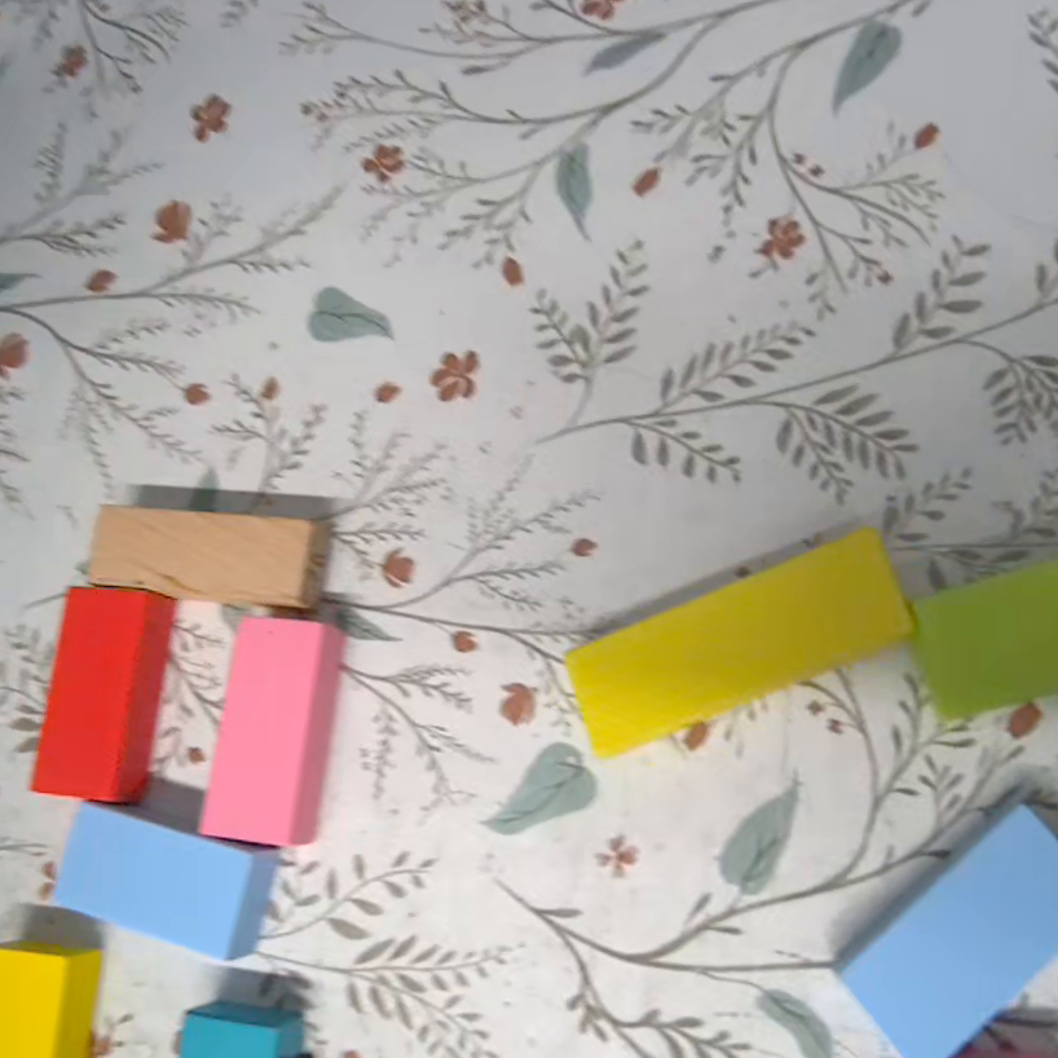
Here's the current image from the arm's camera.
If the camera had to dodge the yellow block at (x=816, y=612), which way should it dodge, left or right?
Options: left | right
left
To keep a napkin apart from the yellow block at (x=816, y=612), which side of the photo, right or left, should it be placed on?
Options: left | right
left
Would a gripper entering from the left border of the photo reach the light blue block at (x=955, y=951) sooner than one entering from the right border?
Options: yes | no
no
